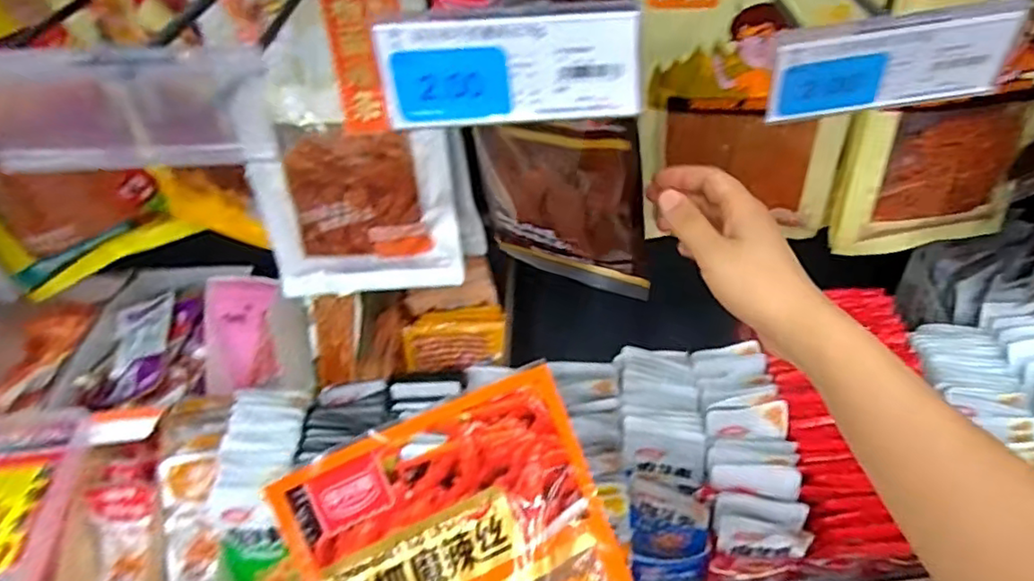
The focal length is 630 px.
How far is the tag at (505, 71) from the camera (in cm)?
23.9
